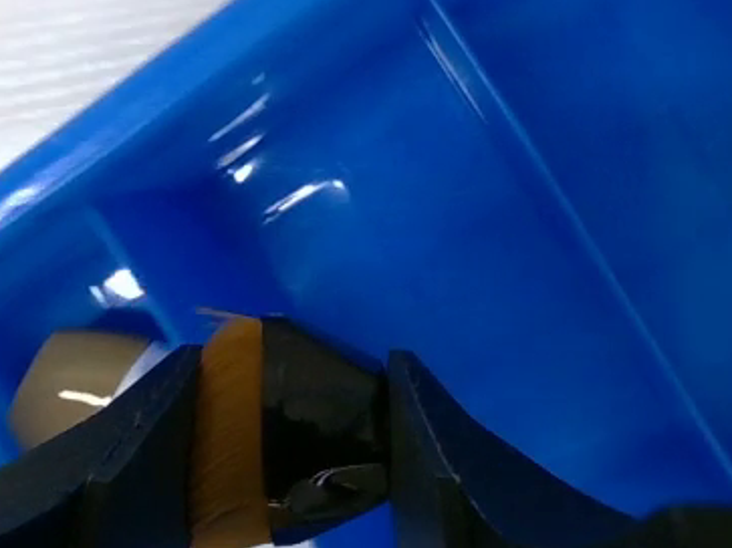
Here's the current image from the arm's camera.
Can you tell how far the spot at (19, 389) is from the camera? 21.7 centimeters
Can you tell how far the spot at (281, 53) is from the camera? 14.2 centimeters
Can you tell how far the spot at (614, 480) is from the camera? 22.6 centimeters
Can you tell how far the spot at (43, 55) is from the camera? 22.2 centimeters
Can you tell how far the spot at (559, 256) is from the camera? 21.6 centimeters
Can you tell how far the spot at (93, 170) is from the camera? 14.4 centimeters
